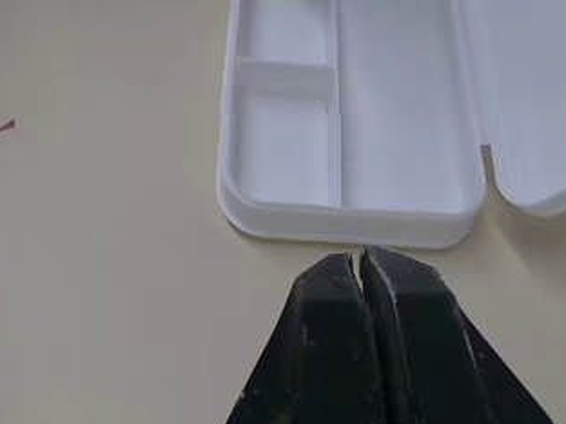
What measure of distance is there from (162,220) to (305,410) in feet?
0.54

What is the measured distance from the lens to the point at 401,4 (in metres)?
0.30

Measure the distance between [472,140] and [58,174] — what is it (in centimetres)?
14.4

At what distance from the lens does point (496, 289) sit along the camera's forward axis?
231 mm

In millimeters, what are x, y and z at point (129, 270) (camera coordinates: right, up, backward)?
(-46, -18, -215)

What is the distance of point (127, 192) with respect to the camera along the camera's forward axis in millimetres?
229

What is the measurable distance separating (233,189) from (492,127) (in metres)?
0.10

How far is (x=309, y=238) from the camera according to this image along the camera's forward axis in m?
0.23

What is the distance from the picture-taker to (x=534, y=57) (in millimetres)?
244

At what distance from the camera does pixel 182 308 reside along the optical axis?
211 millimetres

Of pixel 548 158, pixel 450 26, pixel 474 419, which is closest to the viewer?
pixel 474 419

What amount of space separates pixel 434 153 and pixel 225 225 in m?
0.08

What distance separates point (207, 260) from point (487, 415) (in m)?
0.16

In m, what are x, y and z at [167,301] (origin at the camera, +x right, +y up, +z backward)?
(-0.034, -0.027, -0.212)

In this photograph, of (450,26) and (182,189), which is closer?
(182,189)

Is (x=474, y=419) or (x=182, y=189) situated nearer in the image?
(x=474, y=419)

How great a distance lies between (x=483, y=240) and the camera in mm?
240

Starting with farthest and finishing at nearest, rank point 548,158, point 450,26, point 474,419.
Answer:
point 450,26 > point 548,158 > point 474,419

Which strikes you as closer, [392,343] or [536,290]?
[392,343]

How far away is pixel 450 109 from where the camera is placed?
10.58 inches

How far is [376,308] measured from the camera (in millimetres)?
79

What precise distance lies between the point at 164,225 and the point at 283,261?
39mm

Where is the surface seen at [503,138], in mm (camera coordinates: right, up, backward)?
(77, 26, -247)
